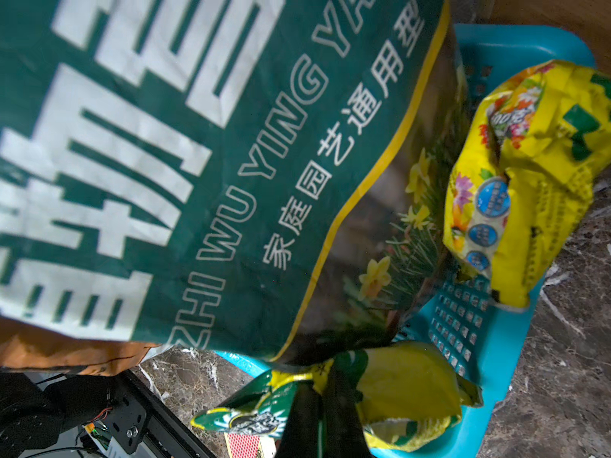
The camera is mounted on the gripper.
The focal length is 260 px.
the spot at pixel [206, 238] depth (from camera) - 3.0in.
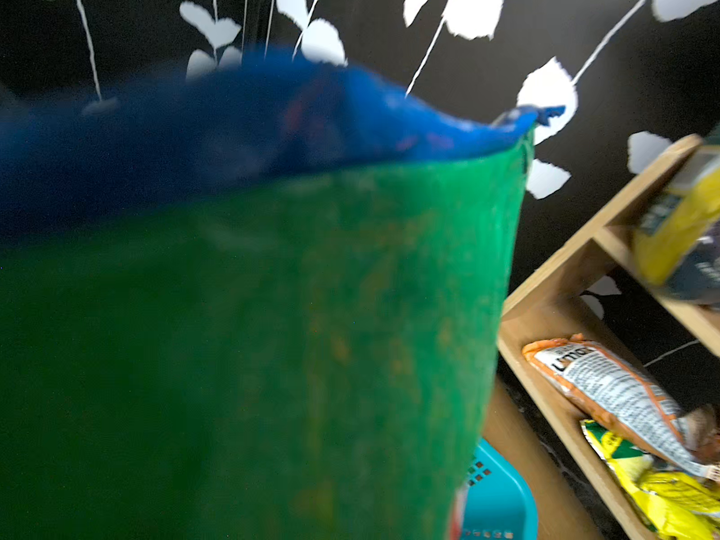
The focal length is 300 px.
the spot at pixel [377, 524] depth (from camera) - 2.6in.
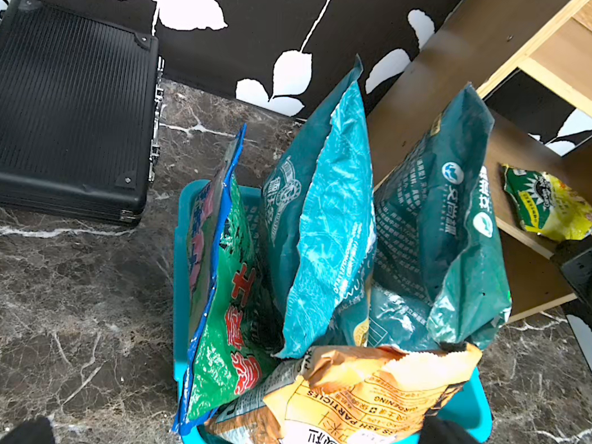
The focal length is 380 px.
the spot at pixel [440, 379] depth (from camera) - 10.6in.
